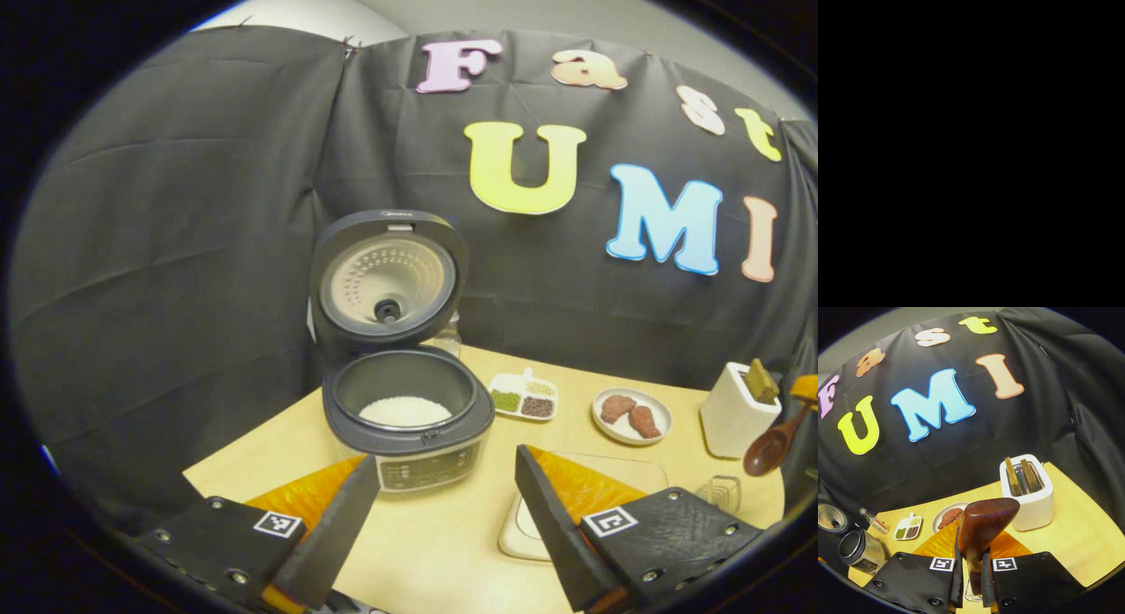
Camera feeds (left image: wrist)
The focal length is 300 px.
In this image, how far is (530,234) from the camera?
760 millimetres

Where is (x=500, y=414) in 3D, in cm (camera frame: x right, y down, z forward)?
(19.3, 26.7, 57.8)

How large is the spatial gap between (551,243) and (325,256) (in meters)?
0.635

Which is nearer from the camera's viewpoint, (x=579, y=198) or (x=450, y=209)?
(x=579, y=198)

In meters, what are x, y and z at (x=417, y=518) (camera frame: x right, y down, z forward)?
(-0.003, 0.354, 0.331)

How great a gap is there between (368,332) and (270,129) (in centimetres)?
88.8

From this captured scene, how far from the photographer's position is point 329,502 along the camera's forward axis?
0.287 feet

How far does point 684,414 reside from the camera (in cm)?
45.5

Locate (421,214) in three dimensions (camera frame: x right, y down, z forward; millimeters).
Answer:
(15, -147, 397)

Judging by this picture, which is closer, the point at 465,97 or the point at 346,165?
the point at 465,97

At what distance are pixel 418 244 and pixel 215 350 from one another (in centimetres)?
76.8

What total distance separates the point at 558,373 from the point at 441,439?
21.85 inches

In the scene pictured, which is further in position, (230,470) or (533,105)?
(533,105)

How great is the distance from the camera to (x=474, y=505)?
1.146 ft

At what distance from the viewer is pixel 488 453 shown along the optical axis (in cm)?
46.4

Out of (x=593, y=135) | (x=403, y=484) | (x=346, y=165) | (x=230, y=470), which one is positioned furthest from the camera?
(x=346, y=165)

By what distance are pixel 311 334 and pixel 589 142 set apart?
1.195 meters

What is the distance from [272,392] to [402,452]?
0.831 metres

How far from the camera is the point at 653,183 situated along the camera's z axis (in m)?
0.544

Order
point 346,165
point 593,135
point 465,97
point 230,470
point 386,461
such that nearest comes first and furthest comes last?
point 386,461
point 230,470
point 593,135
point 465,97
point 346,165

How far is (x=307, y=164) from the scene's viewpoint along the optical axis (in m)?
0.921

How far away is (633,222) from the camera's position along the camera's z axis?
61.0cm

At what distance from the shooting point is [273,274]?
920mm
